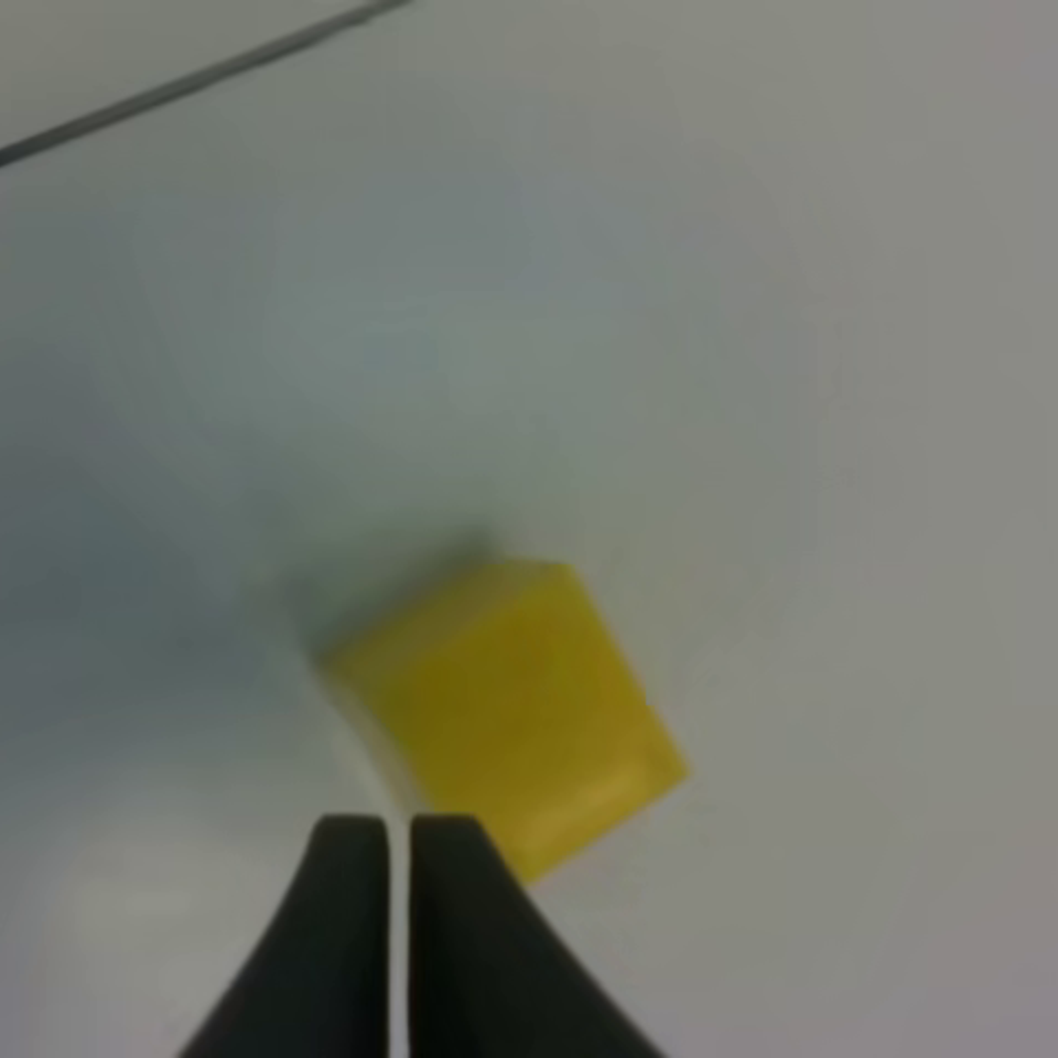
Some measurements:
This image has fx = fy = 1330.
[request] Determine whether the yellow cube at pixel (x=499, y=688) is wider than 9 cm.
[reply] nope
